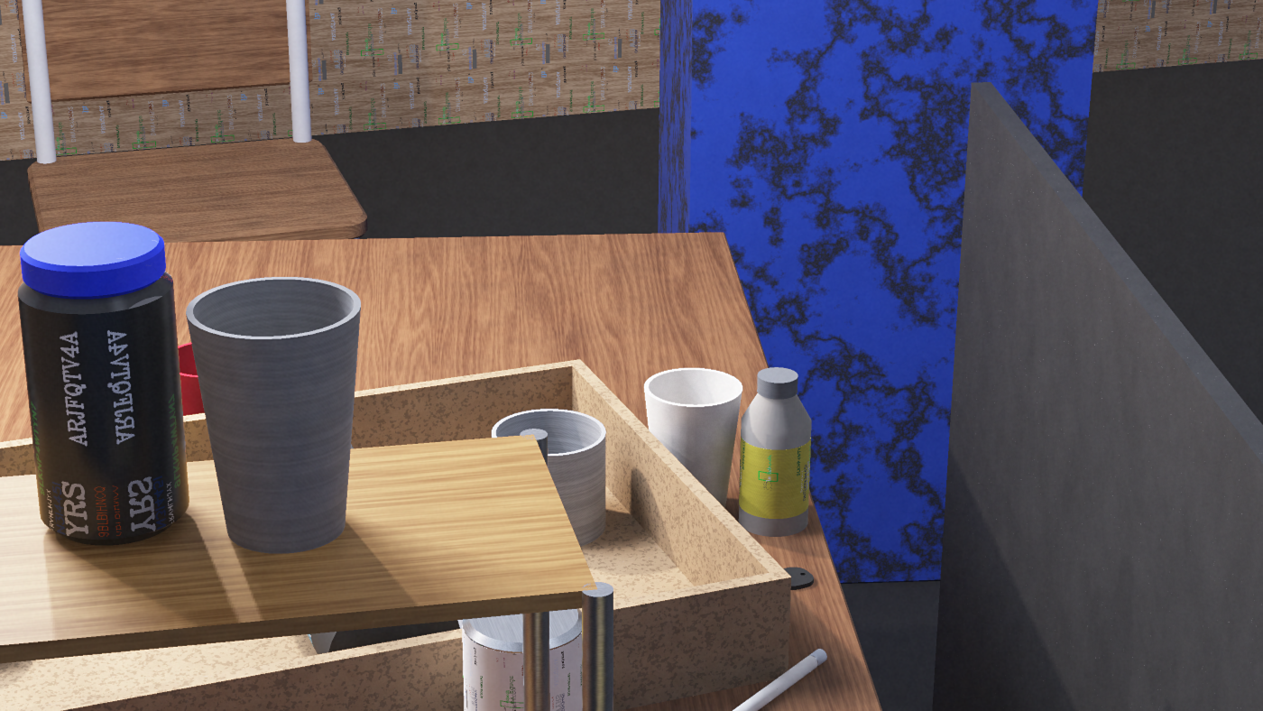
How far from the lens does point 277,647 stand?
158.2 cm

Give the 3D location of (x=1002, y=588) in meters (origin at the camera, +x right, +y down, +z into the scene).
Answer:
(0.361, 0.227, 2.267)

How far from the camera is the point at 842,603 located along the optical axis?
5.414ft

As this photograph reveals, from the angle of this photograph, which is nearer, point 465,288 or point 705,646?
point 705,646

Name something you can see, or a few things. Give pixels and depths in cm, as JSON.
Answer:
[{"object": "bottle", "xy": [775, 457], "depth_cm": 172.1}, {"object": "cup", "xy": [279, 405], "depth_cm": 99.1}]

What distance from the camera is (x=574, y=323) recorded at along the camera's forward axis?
2.147 m

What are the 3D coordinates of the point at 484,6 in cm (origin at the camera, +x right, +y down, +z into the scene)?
(-32.4, -77.1, 515.2)

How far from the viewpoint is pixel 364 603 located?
0.985 metres

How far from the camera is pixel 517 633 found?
138.2 centimetres

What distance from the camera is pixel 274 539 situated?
1.023 metres

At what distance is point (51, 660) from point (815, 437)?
5.506ft

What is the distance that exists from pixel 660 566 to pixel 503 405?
0.742 feet

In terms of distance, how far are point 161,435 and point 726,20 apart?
194.8 centimetres

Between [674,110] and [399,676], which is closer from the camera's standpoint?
[399,676]

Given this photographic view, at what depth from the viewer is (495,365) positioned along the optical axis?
2052mm

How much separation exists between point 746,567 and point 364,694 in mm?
283

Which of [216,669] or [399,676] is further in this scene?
[216,669]

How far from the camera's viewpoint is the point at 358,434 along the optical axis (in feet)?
5.936
